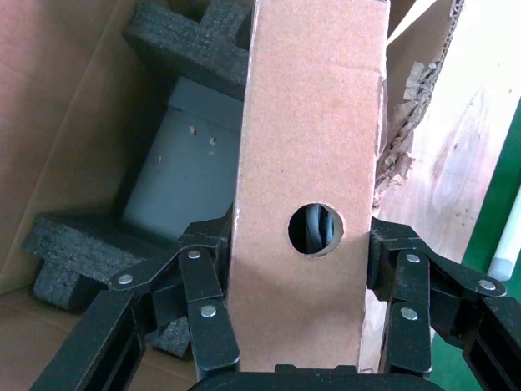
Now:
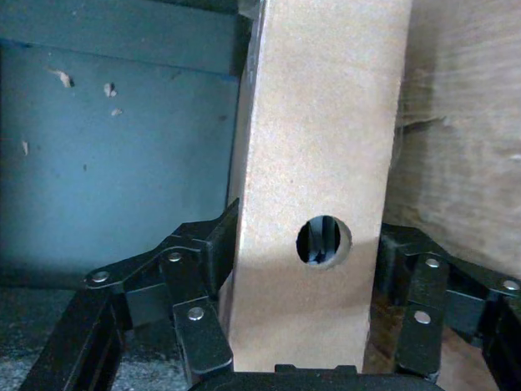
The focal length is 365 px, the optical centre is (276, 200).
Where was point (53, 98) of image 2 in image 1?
[183, 138]
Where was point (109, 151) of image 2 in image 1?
[201, 172]
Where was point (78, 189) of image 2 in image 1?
[178, 188]
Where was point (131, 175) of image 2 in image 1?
[208, 188]
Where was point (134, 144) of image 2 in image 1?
[215, 172]
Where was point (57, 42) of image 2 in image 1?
[195, 112]
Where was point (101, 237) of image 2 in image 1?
[180, 218]
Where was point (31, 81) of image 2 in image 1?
[175, 127]
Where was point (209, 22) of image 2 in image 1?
hidden
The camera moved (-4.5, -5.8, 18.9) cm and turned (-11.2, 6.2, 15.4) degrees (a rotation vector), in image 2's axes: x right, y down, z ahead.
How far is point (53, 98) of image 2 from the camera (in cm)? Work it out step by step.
Same point in image 1: (183, 138)
Lens distortion: small
Corrected for the turn = (183, 138) rotated by (11.2, -6.2, -15.4) degrees = (110, 94)
Shift in x = 110 - 53 = 57 px
Pixels from centre = 110 - 276 = -166 px
Depth = (focal length * move right - pixels from centre * move ahead) / shift = (365 * (-4.5) - (-166) * 18.9) / 57 = (-1642.5 - (-3137.4)) / 57 = 1494.9 / 57 = 26.2 cm
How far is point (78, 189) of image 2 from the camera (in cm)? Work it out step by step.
Same point in image 1: (178, 188)
Lens distortion: small
Corrected for the turn = (178, 188) rotated by (11.2, -6.2, -15.4) degrees = (123, 148)
Shift in x = 123 - 78 = 45 px
Pixels from centre = 123 - 276 = -153 px
Depth = (focal length * move right - pixels from centre * move ahead) / shift = (365 * (-4.5) - (-153) * 18.9) / 45 = (-1642.5 - (-2891.7)) / 45 = 1249.2 / 45 = 27.8 cm
